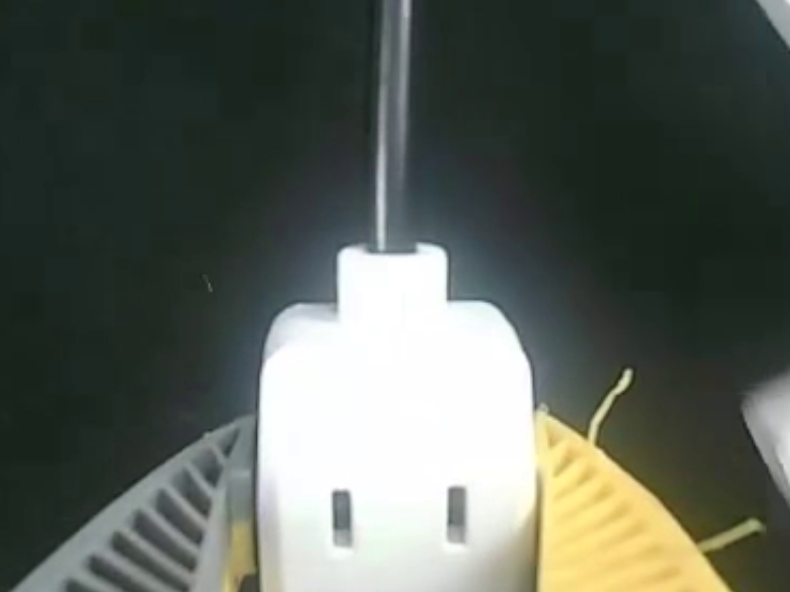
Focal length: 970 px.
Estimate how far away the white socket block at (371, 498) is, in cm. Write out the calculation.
Physical size ~ 3.2 cm
Edges: (258, 498), (533, 498)
Size in pixels = 533 - 258 = 275 px
Distance = focal length * physical size / size in pixels = 970 * 3.2 / 275 = 11.3 cm
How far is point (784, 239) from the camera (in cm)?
19.4
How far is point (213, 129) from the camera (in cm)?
18.7
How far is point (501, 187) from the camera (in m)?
0.189
